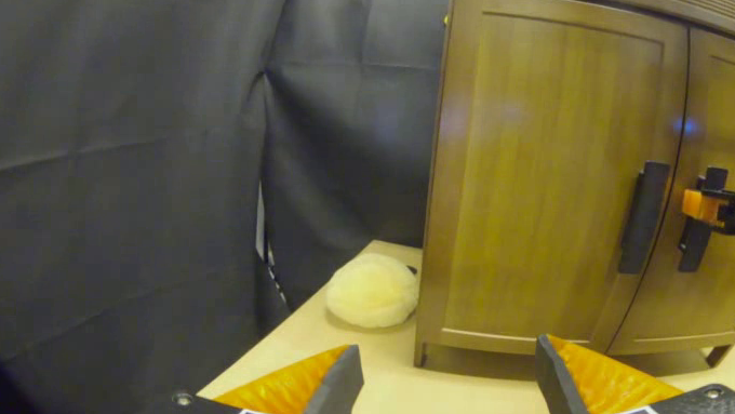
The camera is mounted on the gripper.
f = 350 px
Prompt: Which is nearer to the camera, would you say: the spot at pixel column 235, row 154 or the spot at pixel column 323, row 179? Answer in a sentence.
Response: The spot at pixel column 235, row 154 is closer to the camera.

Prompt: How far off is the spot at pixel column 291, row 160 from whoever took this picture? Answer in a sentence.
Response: It's 1.34 metres away.

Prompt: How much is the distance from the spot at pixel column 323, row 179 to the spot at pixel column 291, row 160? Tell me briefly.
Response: About 0.16 metres, straight-line.

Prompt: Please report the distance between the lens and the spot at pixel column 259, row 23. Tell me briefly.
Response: Looks like 1.00 metres.

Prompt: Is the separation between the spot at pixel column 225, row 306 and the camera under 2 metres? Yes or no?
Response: yes

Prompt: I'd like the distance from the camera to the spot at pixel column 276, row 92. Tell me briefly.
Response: Depth: 1.23 metres.

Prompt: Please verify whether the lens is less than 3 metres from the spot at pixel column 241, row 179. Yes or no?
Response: yes

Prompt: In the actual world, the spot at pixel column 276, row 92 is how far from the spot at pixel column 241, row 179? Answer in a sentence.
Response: My estimate is 0.40 metres.

